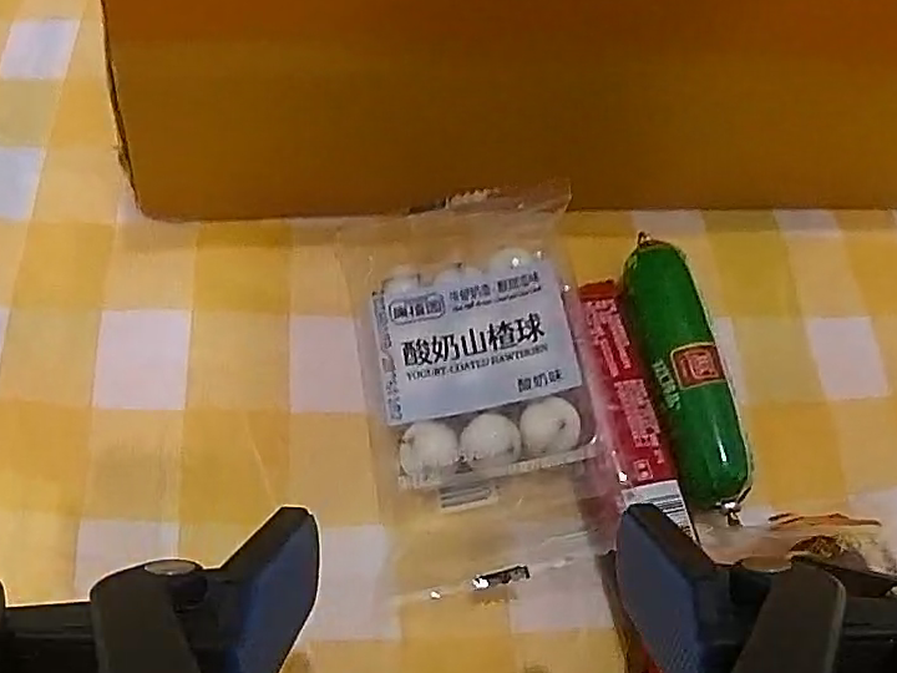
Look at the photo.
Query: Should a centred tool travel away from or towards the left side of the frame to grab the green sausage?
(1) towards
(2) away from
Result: 2
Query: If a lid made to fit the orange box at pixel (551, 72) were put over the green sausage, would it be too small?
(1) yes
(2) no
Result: 2
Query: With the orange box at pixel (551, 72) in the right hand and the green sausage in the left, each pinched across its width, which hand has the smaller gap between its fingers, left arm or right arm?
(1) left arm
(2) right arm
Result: 1
